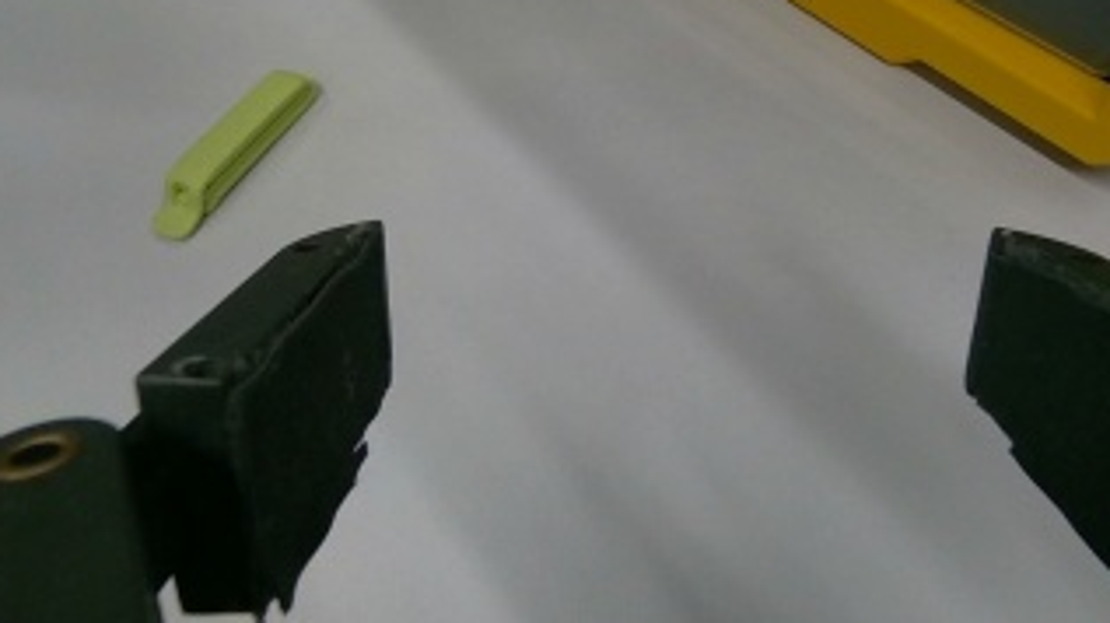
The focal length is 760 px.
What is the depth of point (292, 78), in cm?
24.8
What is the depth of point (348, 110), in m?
0.252
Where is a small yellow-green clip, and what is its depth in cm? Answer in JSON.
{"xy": [211, 166], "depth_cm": 22.4}
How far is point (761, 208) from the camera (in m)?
0.220
